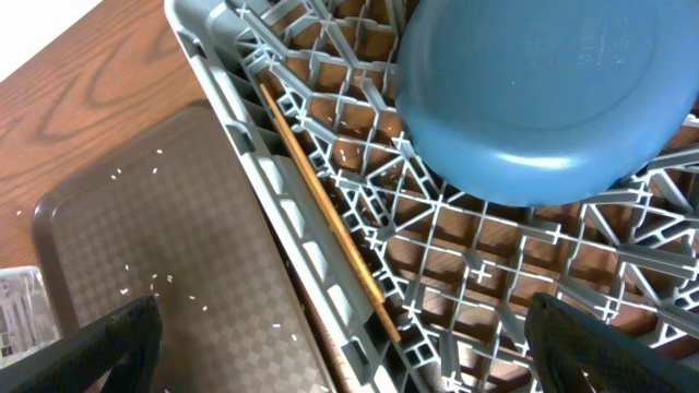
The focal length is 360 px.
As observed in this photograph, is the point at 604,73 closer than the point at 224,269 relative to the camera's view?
Yes

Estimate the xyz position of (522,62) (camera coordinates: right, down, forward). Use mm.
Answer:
(110, -83, 220)

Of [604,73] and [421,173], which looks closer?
[604,73]

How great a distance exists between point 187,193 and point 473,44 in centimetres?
32.3

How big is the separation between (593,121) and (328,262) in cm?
20.5

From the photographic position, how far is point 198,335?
386 millimetres

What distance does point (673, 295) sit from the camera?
0.268 metres

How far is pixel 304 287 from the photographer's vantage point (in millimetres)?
360

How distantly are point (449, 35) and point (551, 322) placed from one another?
213 mm

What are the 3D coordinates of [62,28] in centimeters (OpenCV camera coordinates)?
(-36.3, -21.2, 44.9)

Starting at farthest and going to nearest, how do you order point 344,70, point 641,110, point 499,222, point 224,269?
point 224,269 → point 344,70 → point 499,222 → point 641,110

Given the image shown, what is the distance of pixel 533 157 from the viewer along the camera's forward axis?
0.218 metres

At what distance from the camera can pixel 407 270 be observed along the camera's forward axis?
1.091 feet

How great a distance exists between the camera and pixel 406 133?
0.907 ft

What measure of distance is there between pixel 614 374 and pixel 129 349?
9.6 centimetres

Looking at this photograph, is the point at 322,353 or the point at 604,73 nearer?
the point at 604,73

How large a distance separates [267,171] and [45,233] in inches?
14.13

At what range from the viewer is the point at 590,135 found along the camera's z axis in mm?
209

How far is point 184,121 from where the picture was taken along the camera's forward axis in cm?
39.9

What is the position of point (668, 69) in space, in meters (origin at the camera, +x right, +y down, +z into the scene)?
(0.184, -0.071, 0.200)

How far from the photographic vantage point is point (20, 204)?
463mm

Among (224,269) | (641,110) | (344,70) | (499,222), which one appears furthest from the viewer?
(224,269)

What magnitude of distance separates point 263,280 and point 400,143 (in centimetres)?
21.2
